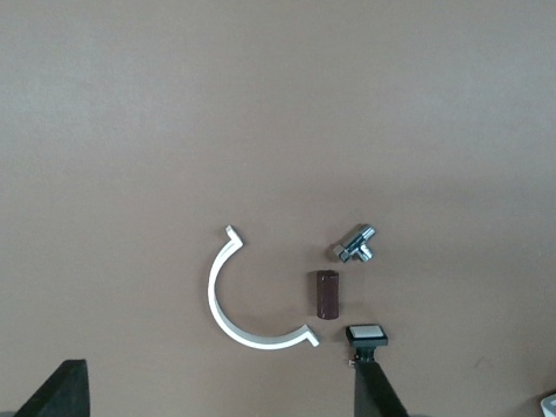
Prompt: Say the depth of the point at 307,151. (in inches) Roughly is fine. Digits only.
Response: 23

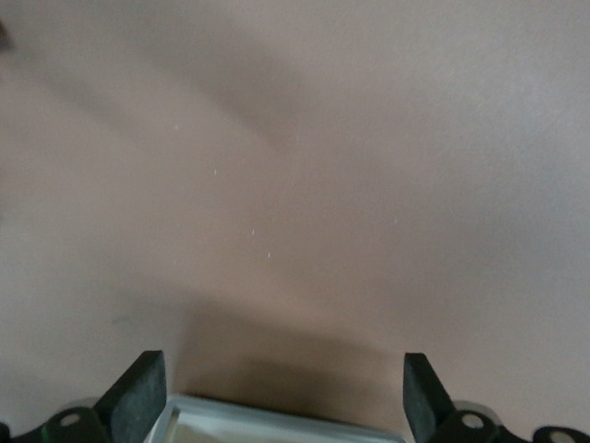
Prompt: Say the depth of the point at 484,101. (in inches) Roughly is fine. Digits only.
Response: 11

